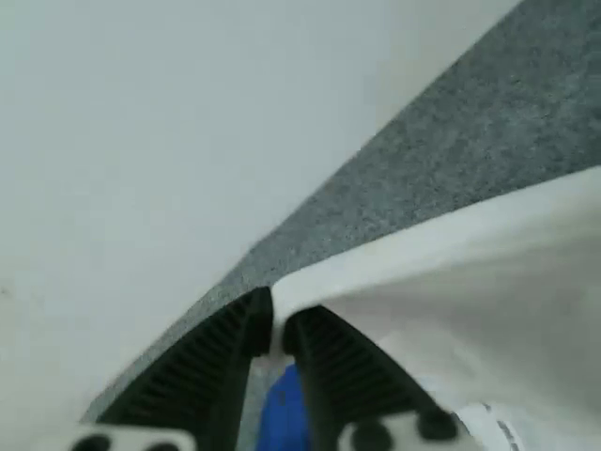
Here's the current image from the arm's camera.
<question>Which sits closer to the camera, pixel (x=93, y=357) or pixel (x=439, y=116), in this frame?</question>
<answer>pixel (x=439, y=116)</answer>
<question>What's the distance between pixel (x=93, y=357) and pixel (x=483, y=71)?</question>
<answer>approximately 553 mm</answer>
<question>Which is closer to where the photo was taken from, pixel (x=366, y=121) or pixel (x=492, y=147)?</question>
<answer>pixel (x=492, y=147)</answer>
<question>Tell me the distance from the viewpoint to pixel (x=392, y=87).</question>
<answer>approximately 424 mm</answer>
<question>Estimate the real-world distance between pixel (x=199, y=23) and pixel (x=366, y=121).</question>
<answer>approximately 188 mm</answer>
<question>whats closer to the camera pixel (x=483, y=71) or pixel (x=199, y=23)</question>
<answer>pixel (x=199, y=23)</answer>
